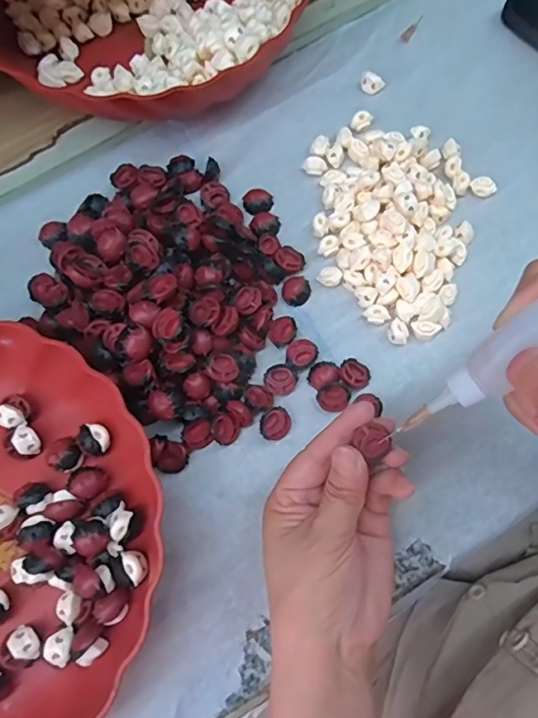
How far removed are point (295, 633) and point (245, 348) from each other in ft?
0.527

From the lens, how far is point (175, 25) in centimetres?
38.7

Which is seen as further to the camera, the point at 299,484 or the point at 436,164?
the point at 436,164

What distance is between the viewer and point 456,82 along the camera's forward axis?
0.382 meters

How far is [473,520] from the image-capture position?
0.931 feet

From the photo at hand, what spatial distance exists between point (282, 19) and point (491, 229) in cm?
20.1

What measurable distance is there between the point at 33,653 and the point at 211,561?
0.099 meters

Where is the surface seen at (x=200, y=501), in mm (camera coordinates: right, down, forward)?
(-39, 86, 303)

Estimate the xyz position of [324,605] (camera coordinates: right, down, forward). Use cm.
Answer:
(2.7, 11.6, 22.9)

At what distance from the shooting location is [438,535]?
0.283 meters

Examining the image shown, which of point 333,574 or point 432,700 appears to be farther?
point 432,700

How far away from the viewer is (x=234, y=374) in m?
0.302

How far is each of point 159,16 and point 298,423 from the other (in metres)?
0.317

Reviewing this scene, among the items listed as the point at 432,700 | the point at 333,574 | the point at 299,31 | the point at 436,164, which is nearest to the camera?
the point at 333,574

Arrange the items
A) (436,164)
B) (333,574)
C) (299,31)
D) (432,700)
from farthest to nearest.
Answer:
(299,31) → (436,164) → (432,700) → (333,574)

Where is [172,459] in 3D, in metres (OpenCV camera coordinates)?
(-0.055, 0.061, 0.305)

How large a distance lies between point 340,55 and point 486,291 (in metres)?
0.225

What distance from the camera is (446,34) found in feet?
1.283

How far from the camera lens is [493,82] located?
379mm

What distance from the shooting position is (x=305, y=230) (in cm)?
35.4

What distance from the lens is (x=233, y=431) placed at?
308 mm

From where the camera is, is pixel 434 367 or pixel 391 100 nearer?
pixel 434 367

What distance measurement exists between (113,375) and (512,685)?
0.261 meters
